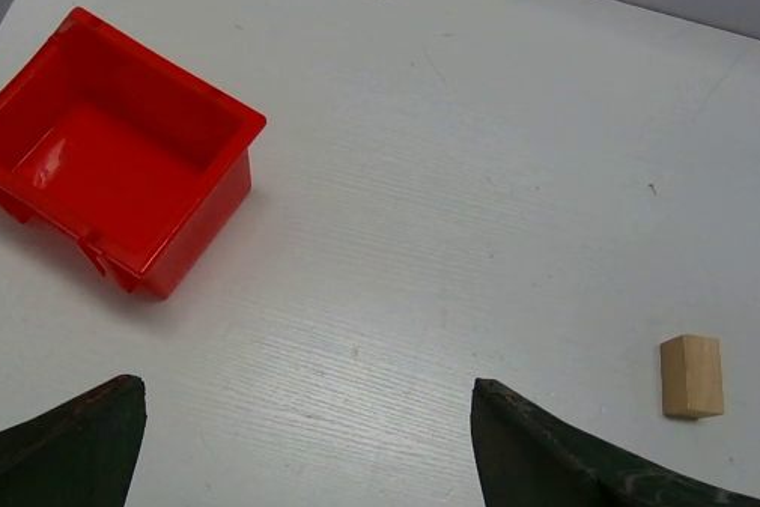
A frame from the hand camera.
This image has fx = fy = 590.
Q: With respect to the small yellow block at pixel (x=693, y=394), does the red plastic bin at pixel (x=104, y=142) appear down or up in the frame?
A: up
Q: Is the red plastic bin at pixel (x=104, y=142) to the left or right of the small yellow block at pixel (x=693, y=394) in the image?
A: left
